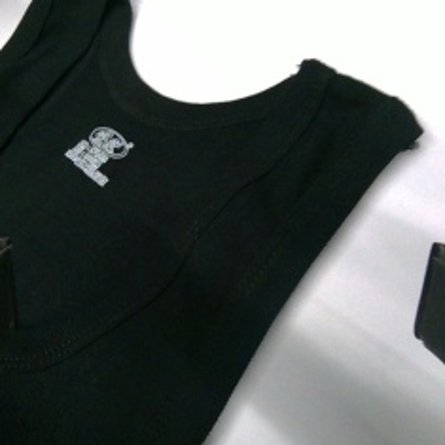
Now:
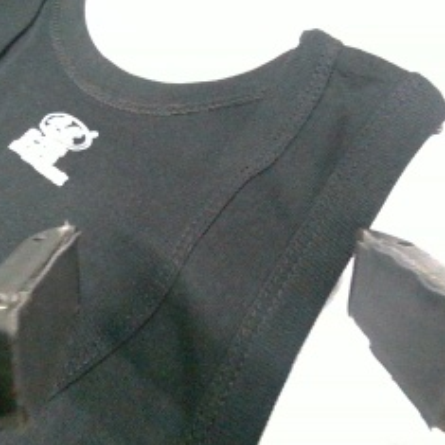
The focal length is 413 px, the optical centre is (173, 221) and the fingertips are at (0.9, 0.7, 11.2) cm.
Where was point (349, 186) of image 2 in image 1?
[326, 192]
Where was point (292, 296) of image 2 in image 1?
[271, 275]
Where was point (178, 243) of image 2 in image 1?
[187, 233]
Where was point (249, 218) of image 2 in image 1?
[242, 215]
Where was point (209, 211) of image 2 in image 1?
[213, 209]
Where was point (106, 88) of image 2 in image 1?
[142, 107]
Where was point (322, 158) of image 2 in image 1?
[308, 168]
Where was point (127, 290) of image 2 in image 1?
[148, 268]
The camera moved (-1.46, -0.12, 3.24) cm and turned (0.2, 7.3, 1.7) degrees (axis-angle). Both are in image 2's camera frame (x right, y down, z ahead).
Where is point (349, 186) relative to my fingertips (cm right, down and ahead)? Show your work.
Same point in image 1: (326, 192)
Lens distortion: small
Corrected for the turn = (326, 192) rotated by (-0.2, -7.3, -1.7) degrees = (268, 191)
Disparity in x = 268 − 349 = -81 px
Pixels from centre = 268 − 173 = 95 px
Depth = (focal length × move right − pixels from centre × move ahead) ÷ disparity = (413 × (-1.46) − 95 × 3.24) ÷ (-81) = (-602.98 − 307.8) ÷ (-81) = -910.78 ÷ (-81) = 11.2 cm
Right of the camera = (x − centre x) × depth ÷ focal length = (349 − 173) × 11.2 ÷ 413 = 4.8 cm
Down from the camera = (y − centre y) × depth ÷ focal length = (186 − 221) × 11.2 ÷ 413 = -0.9 cm
From the fingertips = (right, down, depth) − fingertips = (4.8, -0.9, 11.2) − (0.9, 0.7, 11.2) = (3.9, -1.6, 0.0) cm
Between the fingers? maybe
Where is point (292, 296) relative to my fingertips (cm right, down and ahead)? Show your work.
Same point in image 1: (271, 275)
Lens distortion: small
Corrected for the turn = (271, 275) rotated by (-0.2, -7.3, -1.7) degrees = (218, 273)
Disparity in x = 218 − 292 = -74 px
Pixels from centre = 218 − 173 = 45 px
Depth = (focal length × move right − pixels from centre × move ahead) ÷ disparity = (413 × (-1.46) − 45 × 3.24) ÷ (-74) = (-602.98 − 145.8) ÷ (-74) = -748.78 ÷ (-74) = 10.1 cm
Right of the camera = (x − centre x) × depth ÷ focal length = (292 − 173) × 10.1 ÷ 413 = 2.9 cm
Down from the camera = (y − centre y) × depth ÷ focal length = (296 − 221) × 10.1 ÷ 413 = 1.8 cm
From the fingertips = (right, down, depth) − fingertips = (2.9, 1.8, 10.1) − (0.9, 0.7, 11.2) = (2.0, 1.1, -1.1) cm
Between the fingers? maybe
